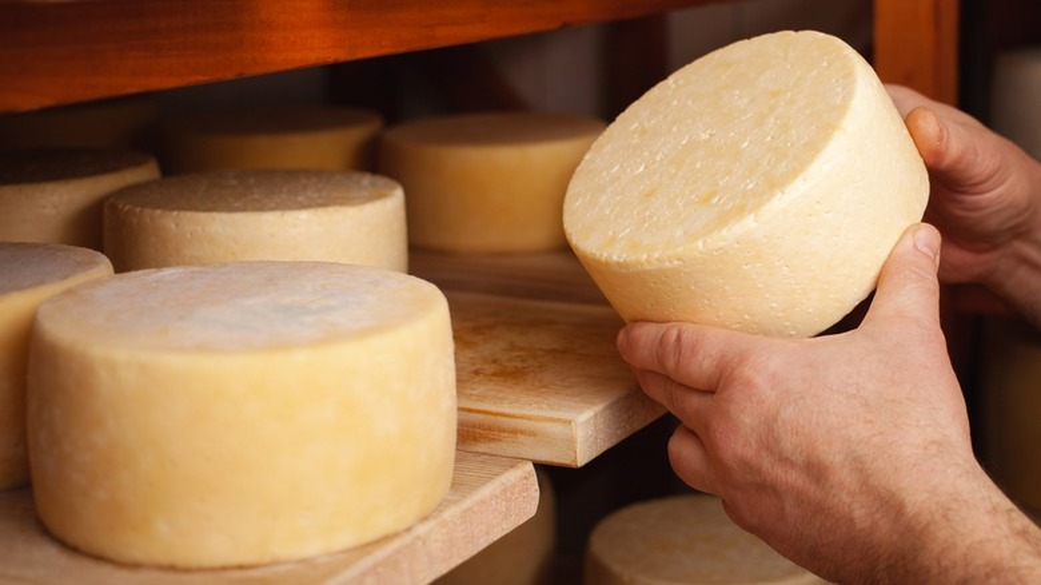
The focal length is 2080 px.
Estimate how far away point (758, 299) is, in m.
1.16
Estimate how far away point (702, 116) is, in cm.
124.0
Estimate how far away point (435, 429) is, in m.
1.04
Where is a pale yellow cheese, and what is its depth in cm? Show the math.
Location: (239, 410)
Endpoints: (31, 430), (451, 390)
Apparent size = √((451 − 31)² + (430 − 390)²) = 422 px
Actual size ≈ 20.0 cm
Depth = focal length × actual size / apparent size = 2080 × 20.0 / 422 = 98.6 cm
